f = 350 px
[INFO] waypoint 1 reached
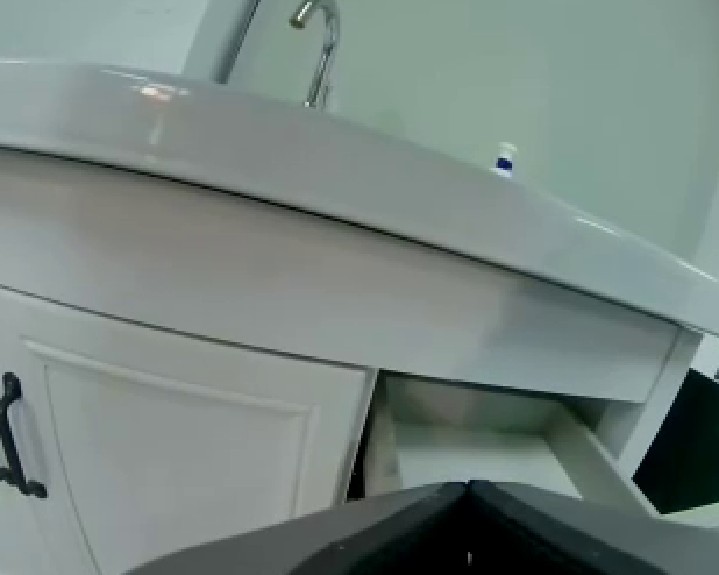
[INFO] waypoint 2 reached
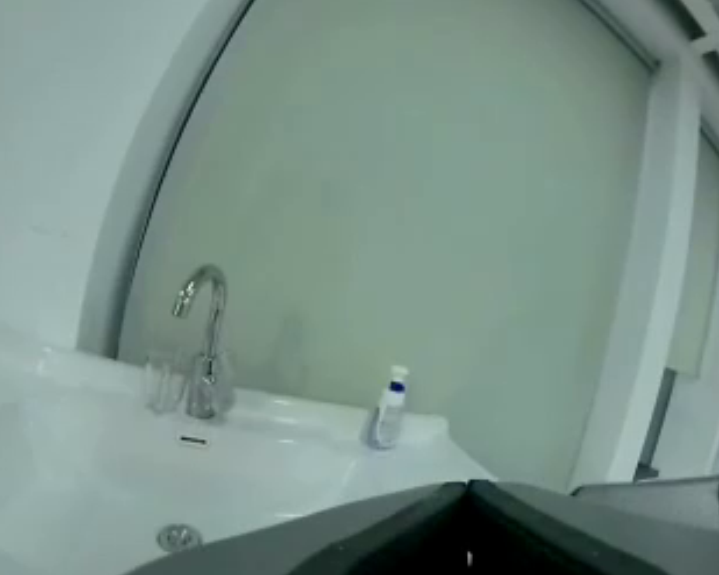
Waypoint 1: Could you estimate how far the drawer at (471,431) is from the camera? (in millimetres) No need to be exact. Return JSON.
{"estimate_mm": 366}
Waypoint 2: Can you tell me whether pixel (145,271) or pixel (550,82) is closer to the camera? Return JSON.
{"estimate": "pixel (145,271)"}
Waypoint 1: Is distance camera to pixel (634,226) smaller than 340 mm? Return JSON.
{"estimate": false}
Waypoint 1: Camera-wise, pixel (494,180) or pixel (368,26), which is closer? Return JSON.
{"estimate": "pixel (494,180)"}
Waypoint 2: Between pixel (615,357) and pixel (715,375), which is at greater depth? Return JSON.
{"estimate": "pixel (715,375)"}
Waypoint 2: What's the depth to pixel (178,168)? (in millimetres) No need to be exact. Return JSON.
{"estimate_mm": 768}
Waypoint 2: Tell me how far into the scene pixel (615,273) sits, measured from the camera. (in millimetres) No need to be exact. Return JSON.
{"estimate_mm": 1089}
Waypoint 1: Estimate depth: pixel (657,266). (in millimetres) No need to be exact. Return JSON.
{"estimate_mm": 194}
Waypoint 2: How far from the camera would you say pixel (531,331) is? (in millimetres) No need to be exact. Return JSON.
{"estimate_mm": 990}
